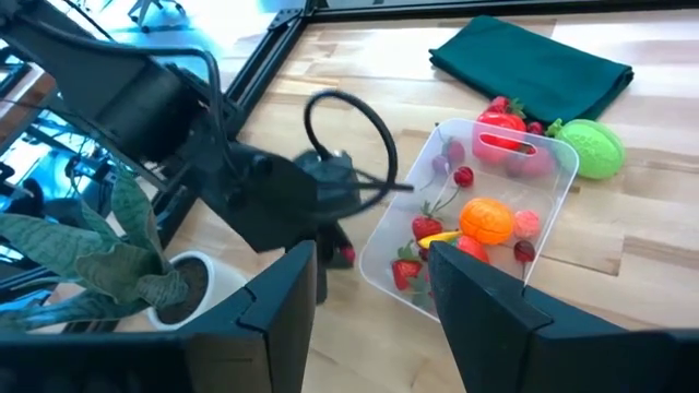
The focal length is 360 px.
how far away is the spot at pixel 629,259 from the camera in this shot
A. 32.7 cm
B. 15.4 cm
A.
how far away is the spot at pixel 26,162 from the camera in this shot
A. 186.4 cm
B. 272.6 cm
A.
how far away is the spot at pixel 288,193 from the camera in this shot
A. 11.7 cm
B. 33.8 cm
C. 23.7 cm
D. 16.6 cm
C.
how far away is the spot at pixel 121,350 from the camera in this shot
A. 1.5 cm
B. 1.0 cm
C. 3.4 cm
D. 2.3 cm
C.
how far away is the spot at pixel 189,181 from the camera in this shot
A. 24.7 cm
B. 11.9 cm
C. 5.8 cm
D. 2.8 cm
A.
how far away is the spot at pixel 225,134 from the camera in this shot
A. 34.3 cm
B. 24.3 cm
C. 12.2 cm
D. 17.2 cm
B.
